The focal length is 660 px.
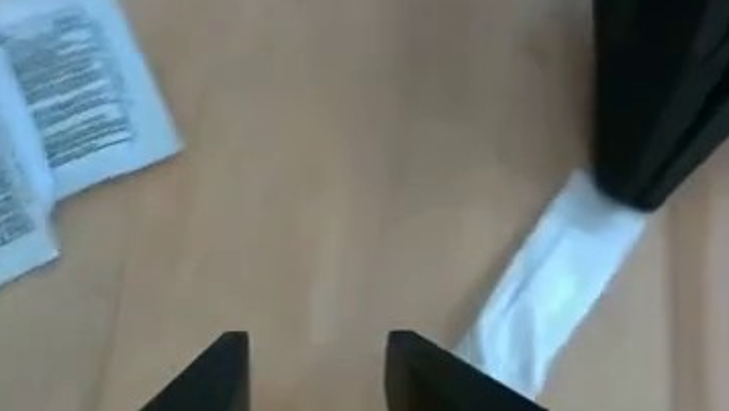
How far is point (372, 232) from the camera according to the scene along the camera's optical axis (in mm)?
163

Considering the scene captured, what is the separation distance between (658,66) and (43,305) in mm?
152

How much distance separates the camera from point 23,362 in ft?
0.450

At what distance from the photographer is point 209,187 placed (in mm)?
159

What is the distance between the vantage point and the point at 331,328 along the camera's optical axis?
0.154 meters

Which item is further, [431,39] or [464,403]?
[431,39]

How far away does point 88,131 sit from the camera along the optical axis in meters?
0.155

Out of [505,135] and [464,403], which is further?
[505,135]

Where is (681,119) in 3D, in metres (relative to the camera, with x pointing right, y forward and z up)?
(0.072, 0.166, 0.019)

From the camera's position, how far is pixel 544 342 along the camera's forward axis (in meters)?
0.162

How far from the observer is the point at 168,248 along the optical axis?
15.2cm

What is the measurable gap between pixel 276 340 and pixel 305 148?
0.157 ft

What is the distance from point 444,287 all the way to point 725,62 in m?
0.080

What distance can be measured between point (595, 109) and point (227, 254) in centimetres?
10.3

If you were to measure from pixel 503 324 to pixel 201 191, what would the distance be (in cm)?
7.8

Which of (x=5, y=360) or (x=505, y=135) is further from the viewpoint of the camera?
(x=505, y=135)

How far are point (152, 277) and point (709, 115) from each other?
133 millimetres

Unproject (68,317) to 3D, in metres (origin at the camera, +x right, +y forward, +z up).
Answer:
(-0.067, 0.142, -0.025)

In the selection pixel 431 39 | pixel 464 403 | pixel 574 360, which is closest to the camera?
pixel 464 403

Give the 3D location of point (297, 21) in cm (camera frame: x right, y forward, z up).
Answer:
(-1.8, 17.8, 4.8)

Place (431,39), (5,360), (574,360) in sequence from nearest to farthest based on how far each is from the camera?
(5,360) → (574,360) → (431,39)

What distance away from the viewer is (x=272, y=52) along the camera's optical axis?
0.173 metres

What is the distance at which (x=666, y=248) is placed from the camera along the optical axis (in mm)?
177
